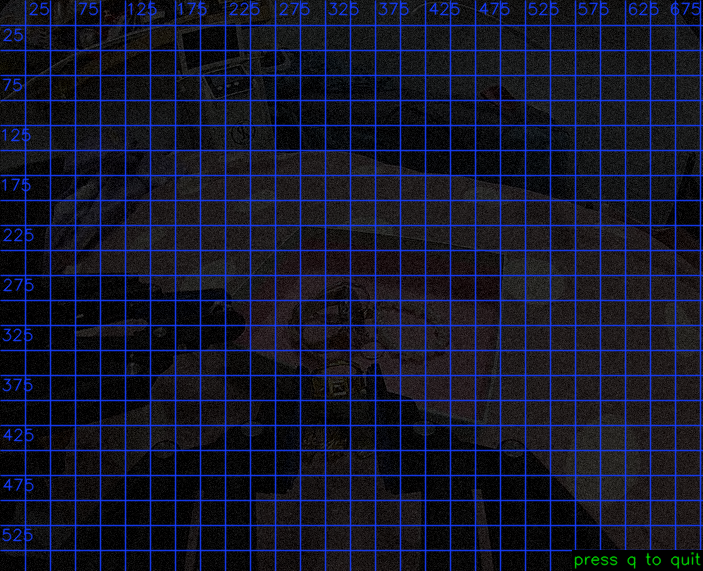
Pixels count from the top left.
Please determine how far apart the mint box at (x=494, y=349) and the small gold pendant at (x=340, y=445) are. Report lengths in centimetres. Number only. 11.2
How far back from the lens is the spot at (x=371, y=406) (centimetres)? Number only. 9.7
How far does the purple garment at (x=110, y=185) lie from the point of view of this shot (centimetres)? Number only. 42.7
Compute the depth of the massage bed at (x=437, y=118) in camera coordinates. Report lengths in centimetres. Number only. 73.3
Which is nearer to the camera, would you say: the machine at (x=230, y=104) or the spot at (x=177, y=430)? spot at (x=177, y=430)
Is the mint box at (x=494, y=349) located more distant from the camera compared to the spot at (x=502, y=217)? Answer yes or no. no
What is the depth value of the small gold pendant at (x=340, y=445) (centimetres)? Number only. 16.7
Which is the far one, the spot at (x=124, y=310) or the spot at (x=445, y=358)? spot at (x=445, y=358)
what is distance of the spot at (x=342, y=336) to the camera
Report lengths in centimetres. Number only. 21.0
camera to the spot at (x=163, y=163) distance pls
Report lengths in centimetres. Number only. 54.2
